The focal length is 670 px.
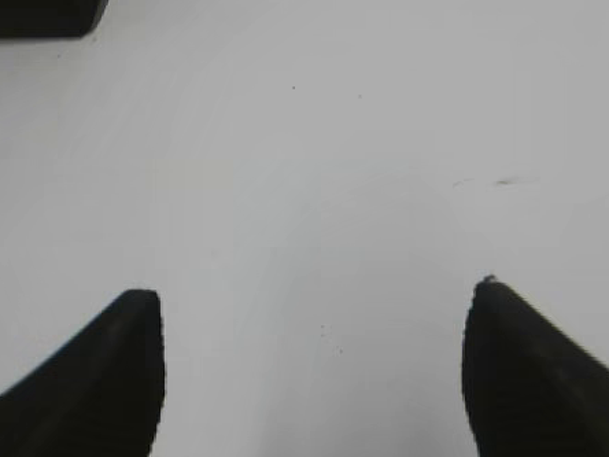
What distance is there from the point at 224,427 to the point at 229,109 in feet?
0.603

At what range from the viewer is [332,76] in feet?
1.356

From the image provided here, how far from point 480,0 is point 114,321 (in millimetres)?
410

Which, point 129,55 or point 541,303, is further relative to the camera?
point 129,55

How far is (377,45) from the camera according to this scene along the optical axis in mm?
426

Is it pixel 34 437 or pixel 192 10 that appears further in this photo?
pixel 192 10

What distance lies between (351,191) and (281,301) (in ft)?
0.247

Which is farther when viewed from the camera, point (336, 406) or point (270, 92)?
point (270, 92)

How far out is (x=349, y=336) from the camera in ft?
1.094

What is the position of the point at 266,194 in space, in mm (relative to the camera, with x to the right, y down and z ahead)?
(-21, -19, 372)

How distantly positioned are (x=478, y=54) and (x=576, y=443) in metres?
0.381

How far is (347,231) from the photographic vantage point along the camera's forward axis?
1.186 ft

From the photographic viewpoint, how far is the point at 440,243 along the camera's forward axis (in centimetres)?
35.8

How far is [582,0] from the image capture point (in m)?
0.448

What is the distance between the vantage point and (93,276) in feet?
1.142

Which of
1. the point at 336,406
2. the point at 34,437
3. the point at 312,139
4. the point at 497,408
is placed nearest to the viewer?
the point at 34,437

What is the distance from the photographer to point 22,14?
0.416 meters

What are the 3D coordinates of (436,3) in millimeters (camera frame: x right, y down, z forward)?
(89, -151, 445)

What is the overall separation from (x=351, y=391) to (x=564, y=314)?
0.115 metres

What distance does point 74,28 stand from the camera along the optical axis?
42.3 centimetres

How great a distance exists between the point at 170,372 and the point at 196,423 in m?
0.027

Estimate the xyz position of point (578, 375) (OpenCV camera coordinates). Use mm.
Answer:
(35, 19, 87)

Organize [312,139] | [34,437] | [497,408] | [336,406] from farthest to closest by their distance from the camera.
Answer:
1. [312,139]
2. [336,406]
3. [497,408]
4. [34,437]
